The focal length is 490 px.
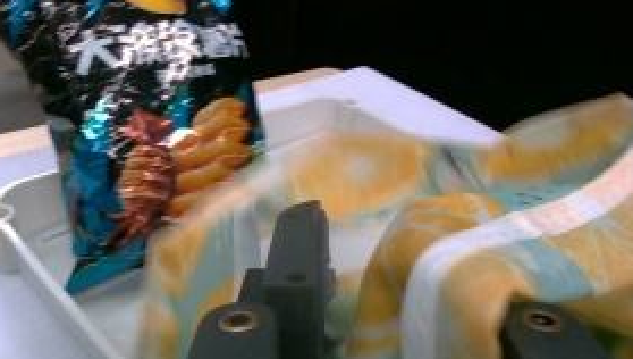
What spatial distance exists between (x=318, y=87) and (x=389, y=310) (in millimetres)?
509

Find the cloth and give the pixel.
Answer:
(541, 198)

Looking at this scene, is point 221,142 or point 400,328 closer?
point 400,328

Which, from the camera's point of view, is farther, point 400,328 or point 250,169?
point 250,169

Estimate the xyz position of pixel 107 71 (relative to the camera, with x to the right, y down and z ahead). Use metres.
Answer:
(-0.107, -0.055, 0.257)

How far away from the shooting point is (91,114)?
25.1 centimetres

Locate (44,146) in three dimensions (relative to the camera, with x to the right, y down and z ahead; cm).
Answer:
(-20.9, -2.5, 37.8)

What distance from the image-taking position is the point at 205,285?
0.138m

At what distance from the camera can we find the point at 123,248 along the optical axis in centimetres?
25.8

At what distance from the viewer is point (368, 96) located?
1.936 ft

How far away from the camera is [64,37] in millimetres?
252

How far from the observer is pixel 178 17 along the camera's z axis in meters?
0.284

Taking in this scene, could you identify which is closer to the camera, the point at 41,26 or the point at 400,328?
the point at 400,328

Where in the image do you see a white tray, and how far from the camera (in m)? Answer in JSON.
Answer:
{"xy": [5, 237], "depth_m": 0.250}

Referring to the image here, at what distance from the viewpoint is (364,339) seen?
0.090 meters

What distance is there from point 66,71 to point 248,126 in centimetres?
10.3

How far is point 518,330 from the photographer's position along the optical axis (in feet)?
0.222

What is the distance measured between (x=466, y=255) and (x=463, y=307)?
1.2cm
